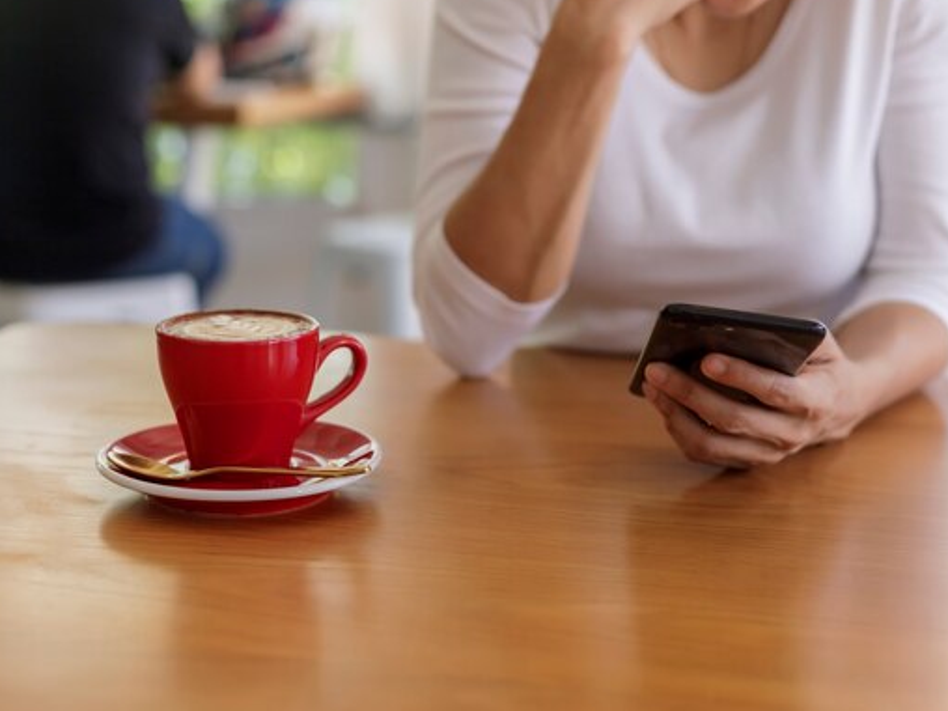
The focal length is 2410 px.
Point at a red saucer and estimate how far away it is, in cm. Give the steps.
Position in the image: (243, 489)
Endpoints: (105, 474), (377, 463)
Apparent size = sqrt((377 - 105)^2 + (474 - 463)^2) = 272 px
Actual size ≈ 14.8 cm
Depth = focal length * actual size / apparent size = 2410 * 14.8 / 272 = 131.1 cm
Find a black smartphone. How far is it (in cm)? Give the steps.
Position in the image: (728, 338)
Endpoints: (644, 346), (825, 334)
Apparent size = sqrt((825 - 644)^2 + (346 - 334)^2) = 181 px
Actual size ≈ 10.4 cm
Depth = focal length * actual size / apparent size = 2410 * 10.4 / 181 = 138.5 cm
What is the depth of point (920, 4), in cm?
177.6
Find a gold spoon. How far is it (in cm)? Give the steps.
Position in the image: (183, 474)
Endpoints: (109, 461), (370, 469)
Apparent size = sqrt((370 - 109)^2 + (469 - 461)^2) = 261 px
Actual size ≈ 14.5 cm
Depth = focal length * actual size / apparent size = 2410 * 14.5 / 261 = 133.9 cm
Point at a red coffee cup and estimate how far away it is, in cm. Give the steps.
Position in the image: (249, 381)
Endpoints: (167, 392), (366, 366)
Apparent size = sqrt((366 - 167)^2 + (392 - 366)^2) = 201 px
Actual size ≈ 10.9 cm
Depth = focal length * actual size / apparent size = 2410 * 10.9 / 201 = 130.7 cm
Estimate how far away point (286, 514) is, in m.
1.310
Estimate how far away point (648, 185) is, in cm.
181.4
